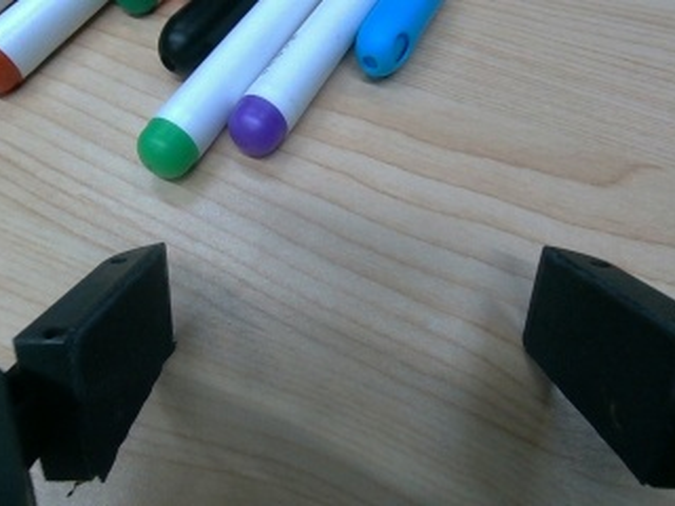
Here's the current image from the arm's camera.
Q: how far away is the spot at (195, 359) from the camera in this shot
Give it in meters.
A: That's 0.100 m.
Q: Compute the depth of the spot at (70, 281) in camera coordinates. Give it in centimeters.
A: Somewhere near 10.6 cm.
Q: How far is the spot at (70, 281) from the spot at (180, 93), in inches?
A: Best guess: 2.2 in.
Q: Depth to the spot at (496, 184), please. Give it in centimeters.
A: That's 12.6 cm.
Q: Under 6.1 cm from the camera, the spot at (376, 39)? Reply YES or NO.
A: NO.
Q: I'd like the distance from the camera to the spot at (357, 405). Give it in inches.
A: About 3.8 in.
